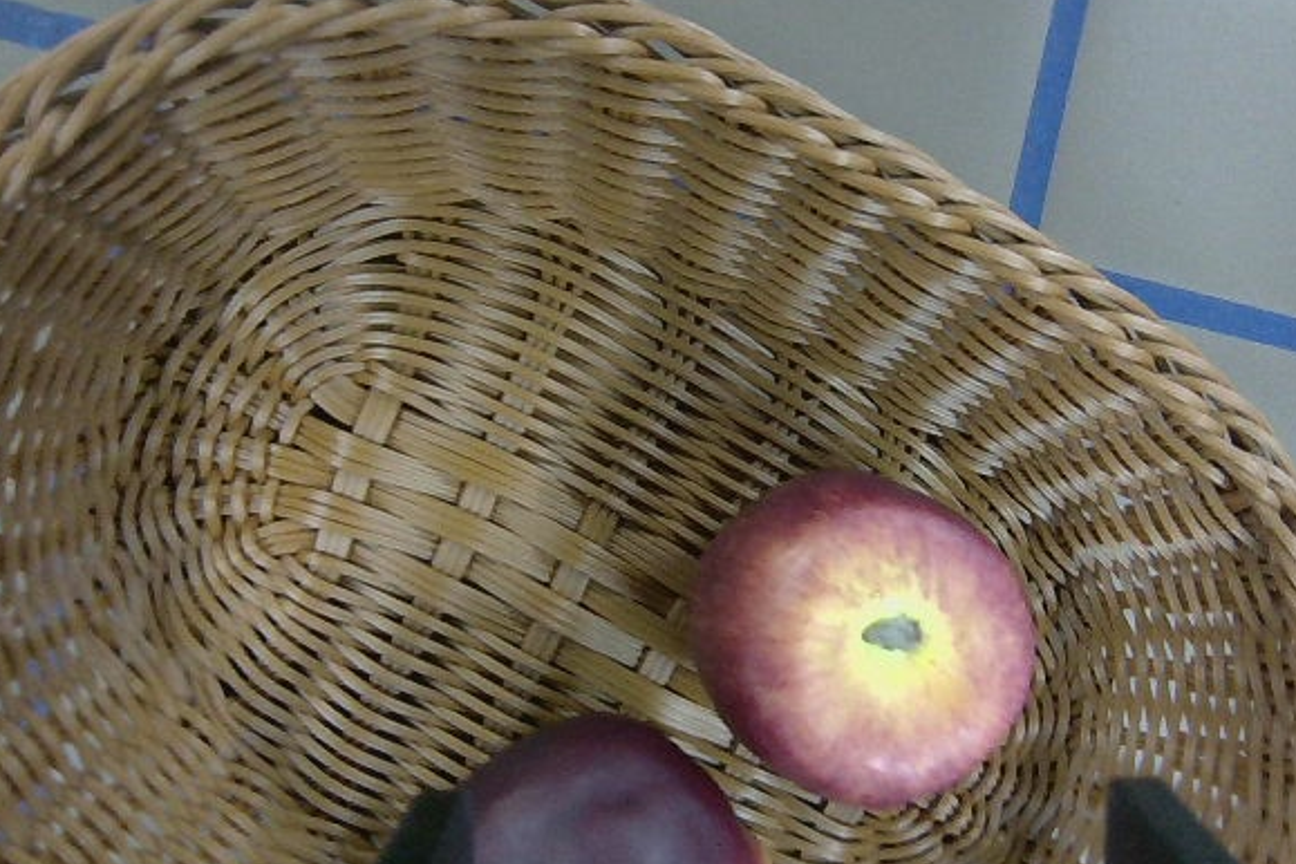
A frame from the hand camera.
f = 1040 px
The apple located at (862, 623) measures 0.076 metres across.
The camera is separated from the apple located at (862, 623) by 0.219 metres.
